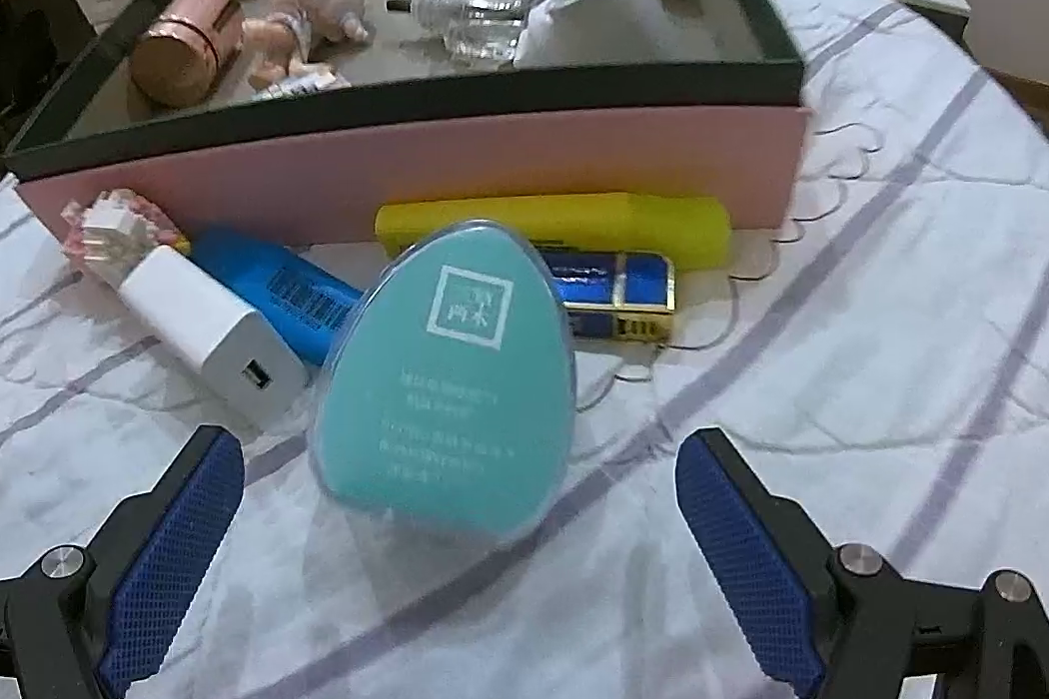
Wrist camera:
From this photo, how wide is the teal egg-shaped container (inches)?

Around 2 inches across.

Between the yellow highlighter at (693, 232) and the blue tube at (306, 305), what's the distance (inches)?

Approximately 4 inches.

